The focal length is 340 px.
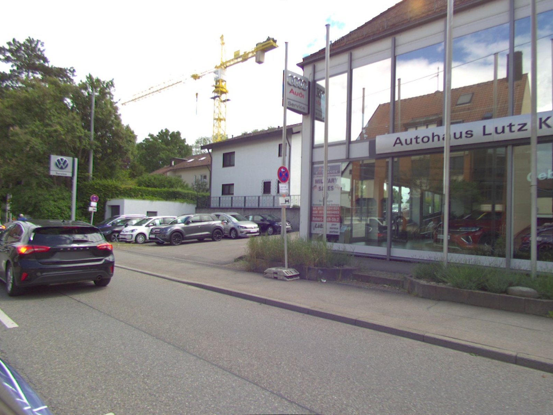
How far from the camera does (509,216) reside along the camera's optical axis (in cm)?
773

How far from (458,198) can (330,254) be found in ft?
58.9

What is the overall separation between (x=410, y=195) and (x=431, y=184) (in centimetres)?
138

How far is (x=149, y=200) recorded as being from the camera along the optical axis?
1152 inches

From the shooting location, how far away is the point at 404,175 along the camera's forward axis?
1481 centimetres

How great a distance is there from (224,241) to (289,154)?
32.2 ft

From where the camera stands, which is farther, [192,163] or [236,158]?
[192,163]

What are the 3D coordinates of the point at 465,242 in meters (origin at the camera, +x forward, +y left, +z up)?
(9.21, -5.13, -0.92)

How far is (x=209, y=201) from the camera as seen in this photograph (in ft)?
121

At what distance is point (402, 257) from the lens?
31.0ft

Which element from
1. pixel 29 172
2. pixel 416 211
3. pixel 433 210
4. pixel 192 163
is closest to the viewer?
pixel 416 211

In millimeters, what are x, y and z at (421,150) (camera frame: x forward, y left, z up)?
(9163, -3914, 1474)

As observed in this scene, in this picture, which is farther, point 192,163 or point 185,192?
point 192,163

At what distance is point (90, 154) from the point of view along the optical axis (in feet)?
96.4

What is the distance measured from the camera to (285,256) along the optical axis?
8.87 metres

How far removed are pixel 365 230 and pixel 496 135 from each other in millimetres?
8249

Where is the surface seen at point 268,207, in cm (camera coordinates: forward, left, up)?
(2802, 62, -1)

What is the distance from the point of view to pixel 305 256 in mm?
8315

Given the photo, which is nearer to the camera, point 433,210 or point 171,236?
point 171,236

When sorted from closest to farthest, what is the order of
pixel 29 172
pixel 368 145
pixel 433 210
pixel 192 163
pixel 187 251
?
pixel 368 145 < pixel 187 251 < pixel 433 210 < pixel 29 172 < pixel 192 163

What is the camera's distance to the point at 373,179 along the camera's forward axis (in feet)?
51.3

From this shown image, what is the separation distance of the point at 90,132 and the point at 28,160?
6435mm

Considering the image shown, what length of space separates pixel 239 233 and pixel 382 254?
11.8 meters
